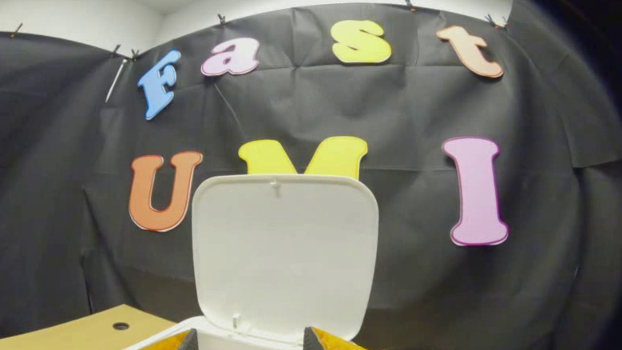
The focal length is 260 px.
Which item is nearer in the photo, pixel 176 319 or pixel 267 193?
pixel 267 193

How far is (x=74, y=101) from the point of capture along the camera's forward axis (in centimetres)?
73.5

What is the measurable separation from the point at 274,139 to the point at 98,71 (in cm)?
106.4

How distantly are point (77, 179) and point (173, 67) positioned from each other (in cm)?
68.7

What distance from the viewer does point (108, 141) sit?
862mm

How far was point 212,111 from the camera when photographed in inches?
31.39

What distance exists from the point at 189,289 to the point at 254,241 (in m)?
0.615

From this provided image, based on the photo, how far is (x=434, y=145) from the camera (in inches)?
24.58

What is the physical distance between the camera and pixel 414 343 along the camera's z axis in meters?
0.508

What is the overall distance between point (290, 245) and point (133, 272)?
841 mm

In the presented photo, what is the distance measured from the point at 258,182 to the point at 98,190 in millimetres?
969

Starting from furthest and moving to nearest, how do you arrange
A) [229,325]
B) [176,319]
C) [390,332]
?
[176,319] → [390,332] → [229,325]

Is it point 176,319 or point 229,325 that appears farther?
point 176,319

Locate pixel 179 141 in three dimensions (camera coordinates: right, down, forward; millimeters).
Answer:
(-446, -148, 797)

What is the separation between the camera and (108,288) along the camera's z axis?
684 millimetres

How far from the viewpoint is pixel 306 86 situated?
74.6cm

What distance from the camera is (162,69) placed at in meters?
0.906

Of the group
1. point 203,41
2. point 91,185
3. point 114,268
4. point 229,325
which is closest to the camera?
point 229,325

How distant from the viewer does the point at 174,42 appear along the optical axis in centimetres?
94.9

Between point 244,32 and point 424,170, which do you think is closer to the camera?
point 424,170

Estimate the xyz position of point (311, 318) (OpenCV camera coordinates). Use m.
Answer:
(0.006, 0.155, 0.211)

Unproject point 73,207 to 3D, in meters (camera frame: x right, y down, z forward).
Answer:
(-0.955, 0.096, 0.695)

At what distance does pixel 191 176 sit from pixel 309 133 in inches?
15.77
